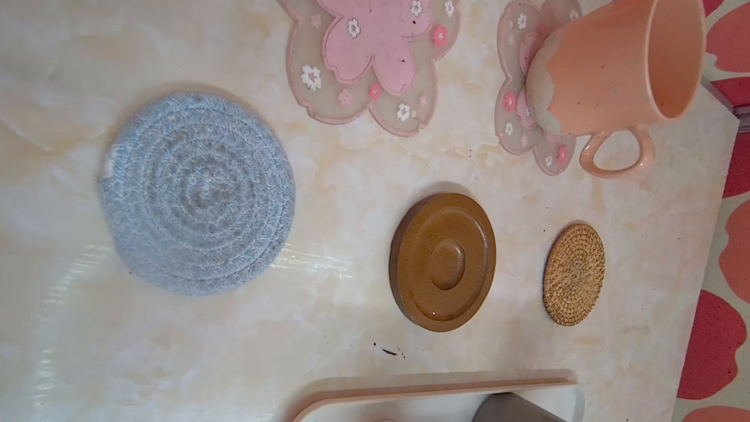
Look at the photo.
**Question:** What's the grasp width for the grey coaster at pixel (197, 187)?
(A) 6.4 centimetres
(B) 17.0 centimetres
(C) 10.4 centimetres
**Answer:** C

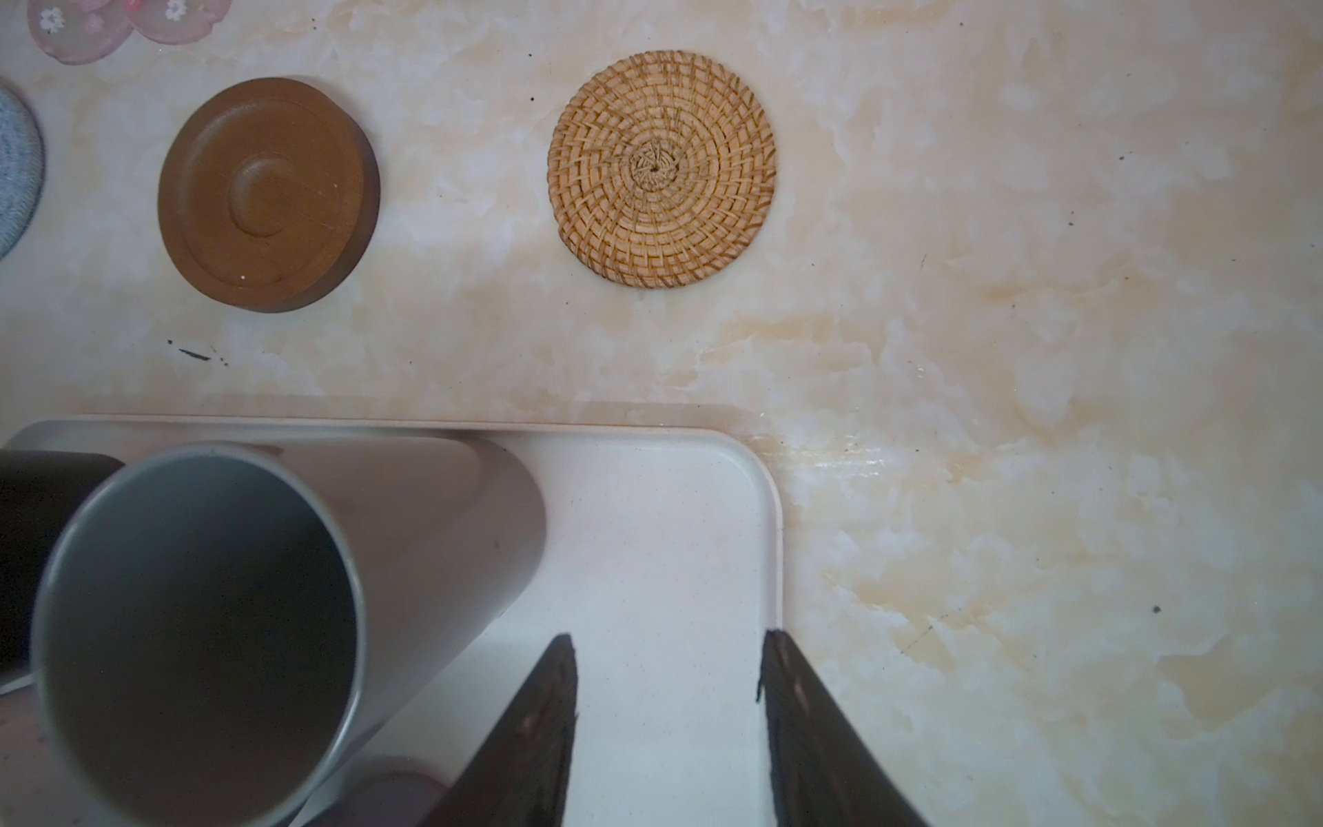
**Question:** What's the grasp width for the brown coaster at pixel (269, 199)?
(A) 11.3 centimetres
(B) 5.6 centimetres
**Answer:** A

